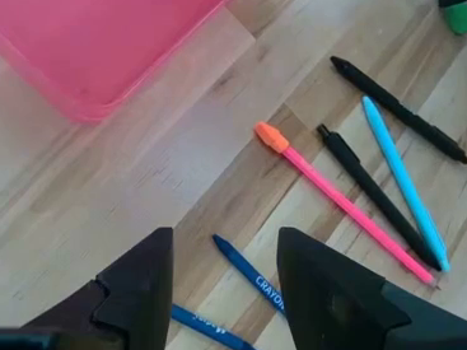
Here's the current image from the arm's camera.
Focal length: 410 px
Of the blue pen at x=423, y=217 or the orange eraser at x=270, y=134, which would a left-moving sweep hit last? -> the orange eraser
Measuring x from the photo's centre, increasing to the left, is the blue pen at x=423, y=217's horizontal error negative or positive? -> negative
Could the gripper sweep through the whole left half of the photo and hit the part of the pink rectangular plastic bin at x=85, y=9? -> yes
